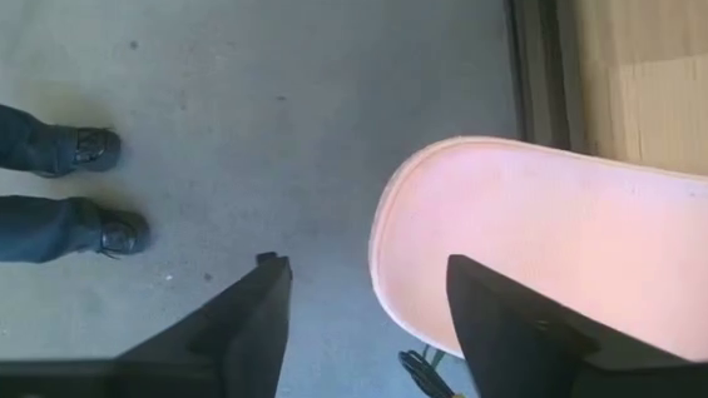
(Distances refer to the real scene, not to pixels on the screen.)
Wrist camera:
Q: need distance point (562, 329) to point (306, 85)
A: 98.1 centimetres
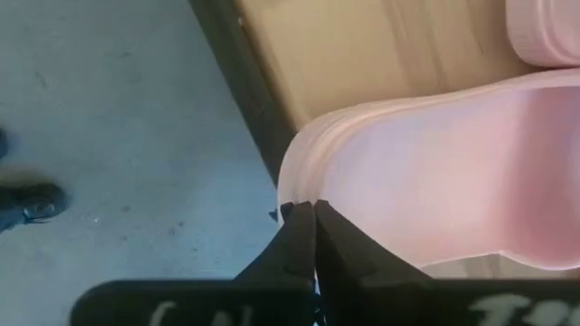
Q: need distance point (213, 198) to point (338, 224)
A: 96.9 centimetres
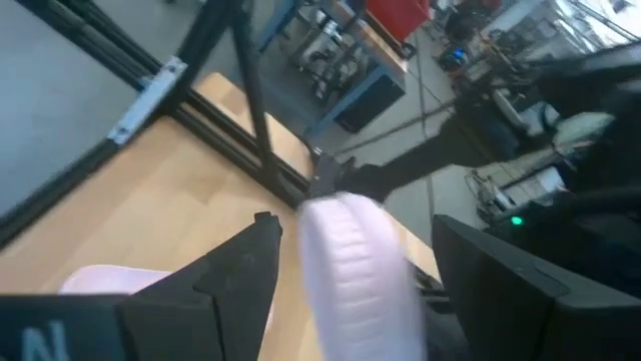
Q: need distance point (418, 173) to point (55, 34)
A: 172.7 centimetres
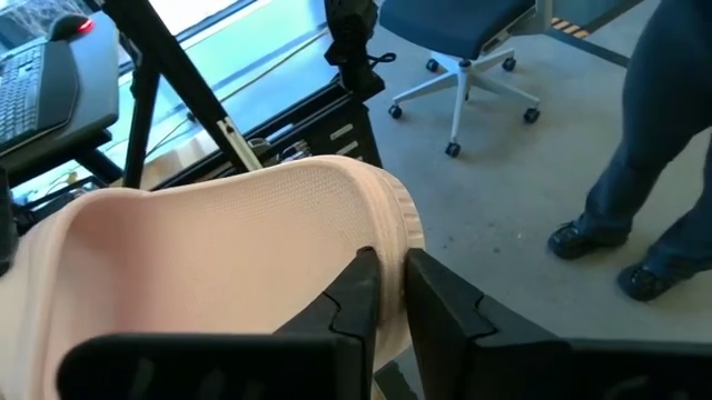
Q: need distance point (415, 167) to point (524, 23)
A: 66.5 centimetres
